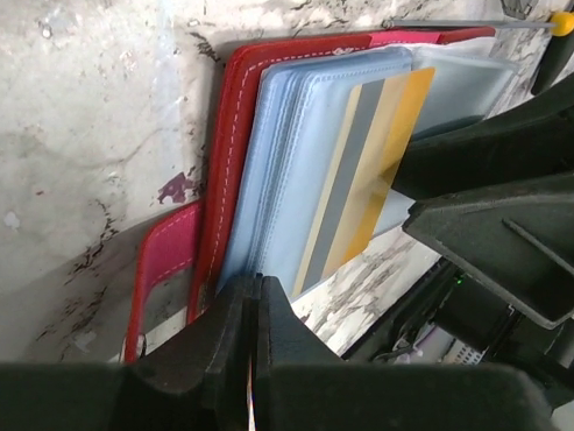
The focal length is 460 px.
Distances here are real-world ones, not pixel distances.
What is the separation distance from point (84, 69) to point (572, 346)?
0.444 metres

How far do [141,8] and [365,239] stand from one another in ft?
0.470

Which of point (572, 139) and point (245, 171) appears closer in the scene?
point (245, 171)

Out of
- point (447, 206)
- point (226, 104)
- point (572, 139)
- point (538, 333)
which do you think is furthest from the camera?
point (538, 333)

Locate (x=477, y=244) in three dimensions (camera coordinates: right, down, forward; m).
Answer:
(0.070, 0.011, 0.169)

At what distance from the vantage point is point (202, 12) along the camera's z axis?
0.094 m

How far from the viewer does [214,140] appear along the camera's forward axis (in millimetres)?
113

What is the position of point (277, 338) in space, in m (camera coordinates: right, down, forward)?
(-0.002, 0.024, 0.090)

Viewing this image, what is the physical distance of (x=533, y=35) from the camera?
0.286 meters

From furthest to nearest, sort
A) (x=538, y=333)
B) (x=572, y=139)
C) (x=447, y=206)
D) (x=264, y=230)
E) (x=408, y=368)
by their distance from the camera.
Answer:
(x=538, y=333) > (x=572, y=139) > (x=447, y=206) > (x=264, y=230) > (x=408, y=368)

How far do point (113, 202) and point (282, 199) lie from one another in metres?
0.048

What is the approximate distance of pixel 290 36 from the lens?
11.9 centimetres

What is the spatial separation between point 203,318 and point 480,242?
0.113 meters

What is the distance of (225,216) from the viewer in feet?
0.406

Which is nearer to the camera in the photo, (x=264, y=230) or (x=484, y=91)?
(x=264, y=230)

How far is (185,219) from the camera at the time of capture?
120 millimetres

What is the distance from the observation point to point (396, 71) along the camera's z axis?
14.2 cm

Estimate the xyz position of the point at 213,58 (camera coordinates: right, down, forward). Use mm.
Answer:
(-17, -35, 103)

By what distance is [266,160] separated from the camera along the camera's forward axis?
120 mm

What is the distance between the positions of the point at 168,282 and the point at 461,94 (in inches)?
5.58

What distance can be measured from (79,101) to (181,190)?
37 millimetres

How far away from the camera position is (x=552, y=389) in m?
0.387

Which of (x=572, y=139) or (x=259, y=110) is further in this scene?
(x=572, y=139)
